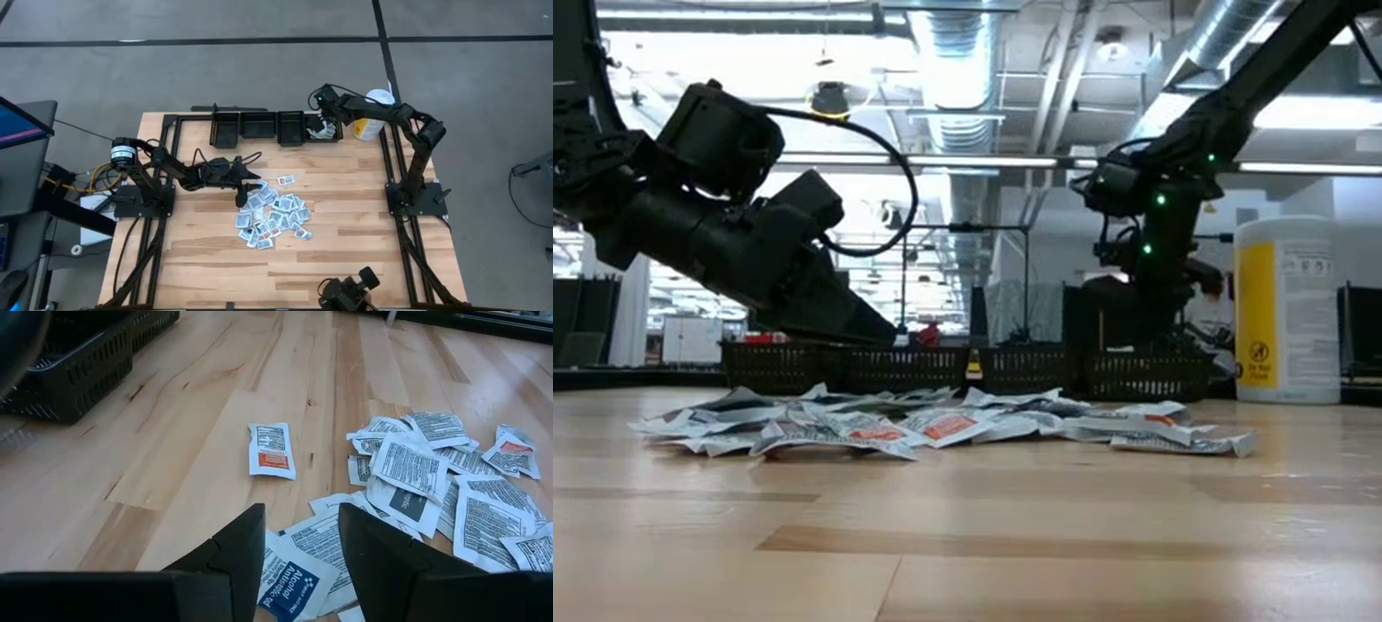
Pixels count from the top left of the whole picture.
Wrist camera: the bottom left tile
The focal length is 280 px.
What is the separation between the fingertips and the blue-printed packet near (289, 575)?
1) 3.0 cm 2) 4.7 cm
2)
